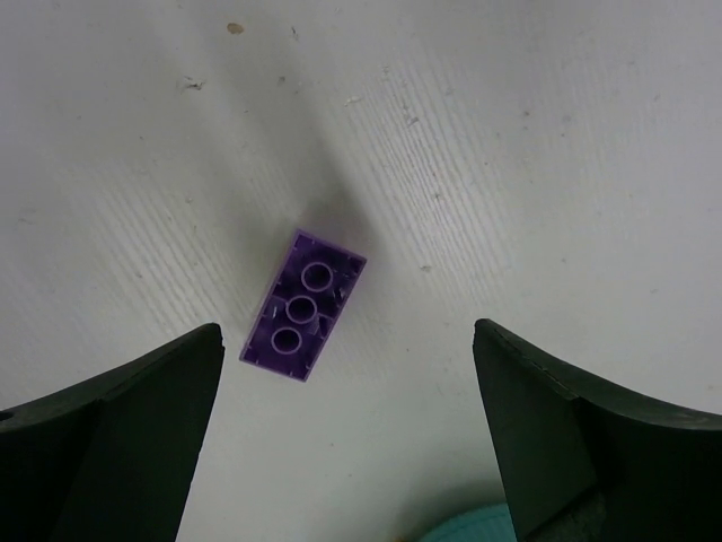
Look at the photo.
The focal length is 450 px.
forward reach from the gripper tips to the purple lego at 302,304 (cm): 3
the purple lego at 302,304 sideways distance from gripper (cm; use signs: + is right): -2
